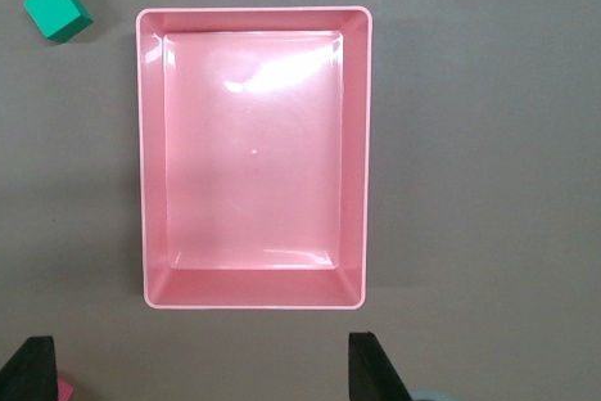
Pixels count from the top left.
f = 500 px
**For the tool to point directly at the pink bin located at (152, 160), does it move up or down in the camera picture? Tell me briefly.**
Up.

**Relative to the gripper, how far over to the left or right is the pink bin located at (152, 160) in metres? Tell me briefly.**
0.080m to the left, approximately.

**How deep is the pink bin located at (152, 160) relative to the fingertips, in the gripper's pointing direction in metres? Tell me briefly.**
Close to 0.412m.

